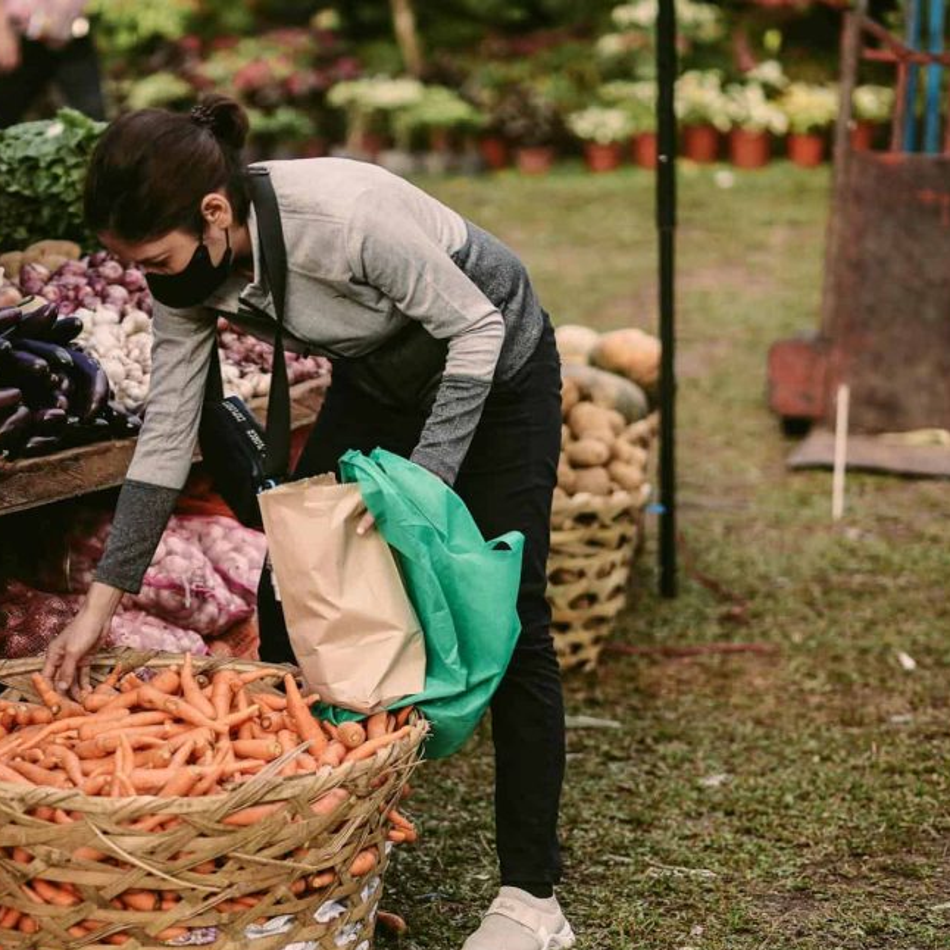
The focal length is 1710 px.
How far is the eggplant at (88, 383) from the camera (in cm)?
366.4
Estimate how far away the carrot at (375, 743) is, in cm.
282.5
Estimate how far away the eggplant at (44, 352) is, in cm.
368.0
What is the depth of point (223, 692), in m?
3.100
